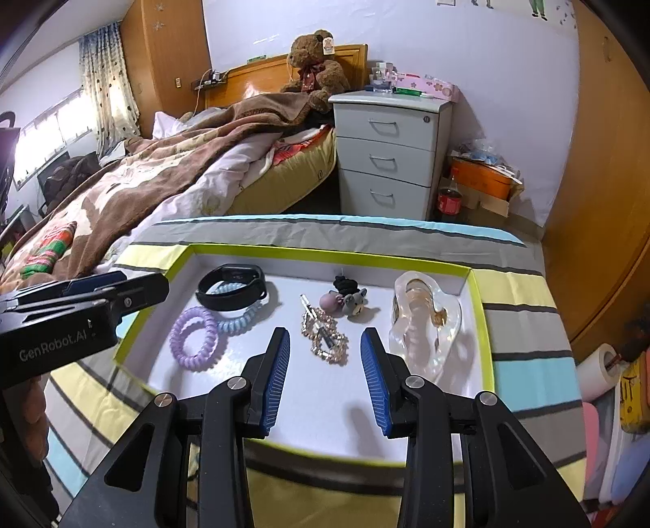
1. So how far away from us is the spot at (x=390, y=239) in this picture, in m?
0.265
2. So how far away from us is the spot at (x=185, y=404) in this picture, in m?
0.068
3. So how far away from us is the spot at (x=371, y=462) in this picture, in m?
0.098
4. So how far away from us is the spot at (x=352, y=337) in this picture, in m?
0.186
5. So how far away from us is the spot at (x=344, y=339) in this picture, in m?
0.183
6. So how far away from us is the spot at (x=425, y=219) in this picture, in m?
0.910
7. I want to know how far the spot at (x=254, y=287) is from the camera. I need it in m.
0.200
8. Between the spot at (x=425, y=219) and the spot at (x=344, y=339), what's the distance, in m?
0.864
